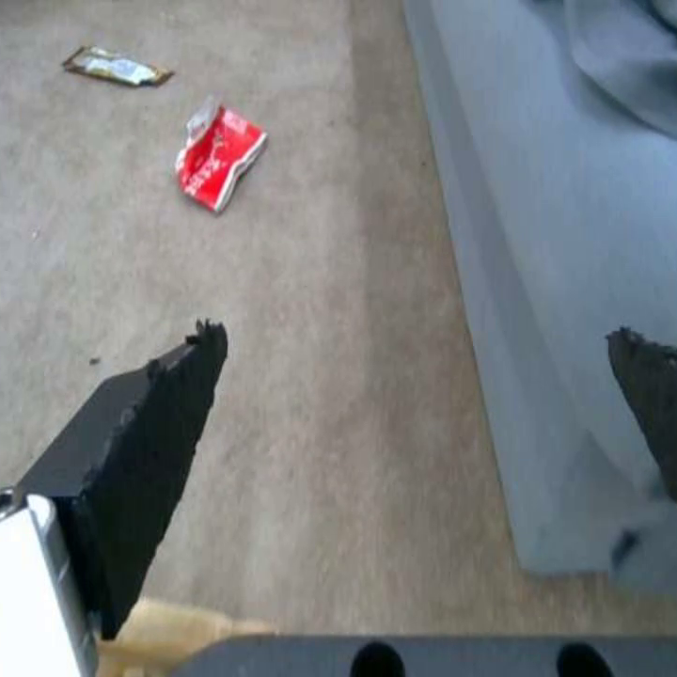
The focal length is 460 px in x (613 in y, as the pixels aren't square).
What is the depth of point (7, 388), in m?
0.491
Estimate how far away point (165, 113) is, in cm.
80.4
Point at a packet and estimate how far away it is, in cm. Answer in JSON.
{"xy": [218, 154], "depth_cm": 69.4}
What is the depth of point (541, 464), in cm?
33.4
